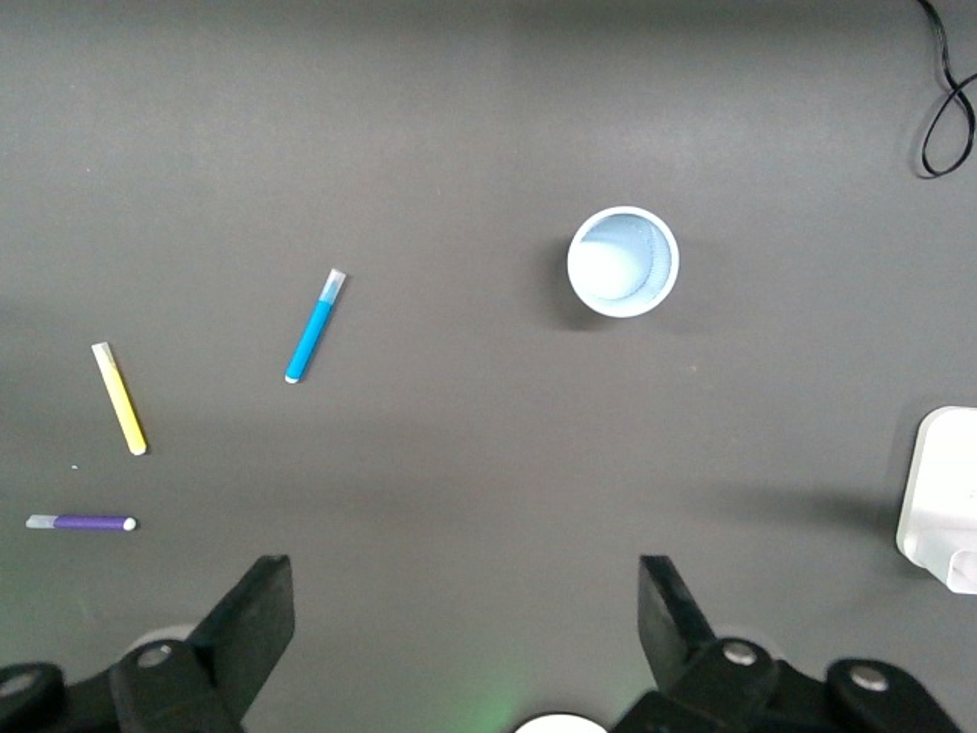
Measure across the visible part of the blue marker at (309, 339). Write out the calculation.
Physical size ≈ 13.1 cm
Edges: (290, 381), (340, 272)
Apparent size = √((340 − 290)² + (381 − 272)²) = 120 px
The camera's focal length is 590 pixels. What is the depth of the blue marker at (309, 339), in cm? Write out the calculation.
Distance = focal length × physical size ÷ apparent size = 590 × 13.1 ÷ 120 = 64.4 cm
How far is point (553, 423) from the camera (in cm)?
62.3
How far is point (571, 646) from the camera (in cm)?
67.8
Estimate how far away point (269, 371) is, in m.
0.65
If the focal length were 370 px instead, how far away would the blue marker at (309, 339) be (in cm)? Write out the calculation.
Distance = focal length × physical size ÷ apparent size = 370 × 13.1 ÷ 120 = 40.4 cm
